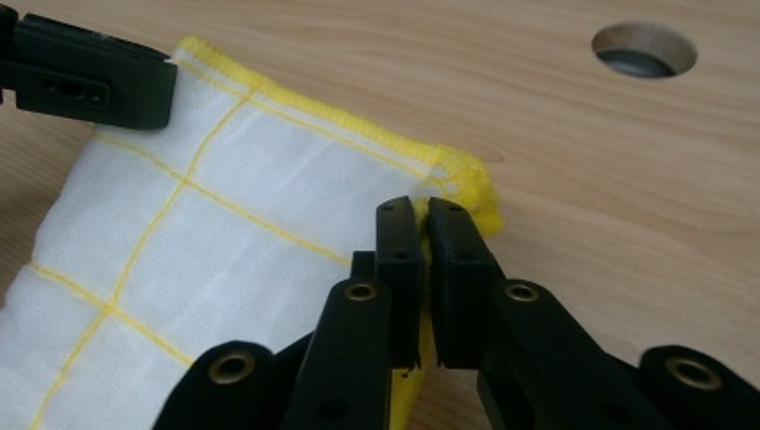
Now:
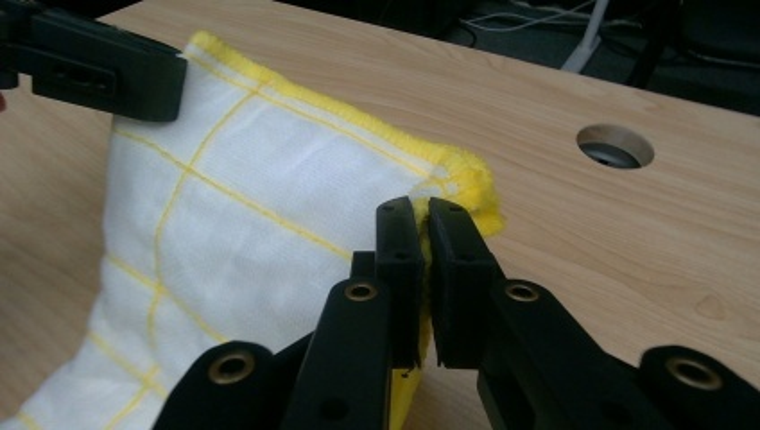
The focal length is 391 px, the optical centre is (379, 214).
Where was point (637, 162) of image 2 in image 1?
[672, 68]
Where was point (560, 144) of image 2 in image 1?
[571, 54]
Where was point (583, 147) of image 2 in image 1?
[601, 56]
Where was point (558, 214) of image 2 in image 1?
[573, 147]
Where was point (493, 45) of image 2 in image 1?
out of view
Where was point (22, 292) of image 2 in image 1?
out of view
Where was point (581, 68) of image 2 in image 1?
out of view
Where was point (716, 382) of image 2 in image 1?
on the gripper
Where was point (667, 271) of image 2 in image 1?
[728, 212]
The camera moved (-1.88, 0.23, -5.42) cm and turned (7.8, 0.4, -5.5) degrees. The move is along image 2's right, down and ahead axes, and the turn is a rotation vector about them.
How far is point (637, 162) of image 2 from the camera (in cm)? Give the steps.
Match in image 1: (672, 68)
Lens distortion: small
Corrected for the turn = (672, 68) rotated by (-7.8, -0.4, 5.5) degrees = (667, 154)
Disparity in x = 667 - 637 = 30 px
Pixels from centre = 667 - 379 = 288 px
Depth = (focal length * move right - pixels from centre * move ahead) / disparity = (391 * (-1.88) - 288 * (-5.42)) / 30 = (-735.08 - (-1560.96)) / 30 = 825.88 / 30 = 27.5 cm
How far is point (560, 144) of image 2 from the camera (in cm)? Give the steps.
Match in image 1: (571, 54)
Lens distortion: small
Corrected for the turn = (571, 54) rotated by (-7.8, -0.4, 5.5) degrees = (571, 131)
Disparity in y = 131 - 144 = -13 px
Pixels from centre = 131 - 214 = -83 px
Depth = (focal length * move down - pixels from centre * move ahead) / disparity = (391 * 0.23 - (-83) * (-5.42)) / (-13) = (89.93 - 449.86) / (-13) = -359.93 / (-13) = 27.7 cm
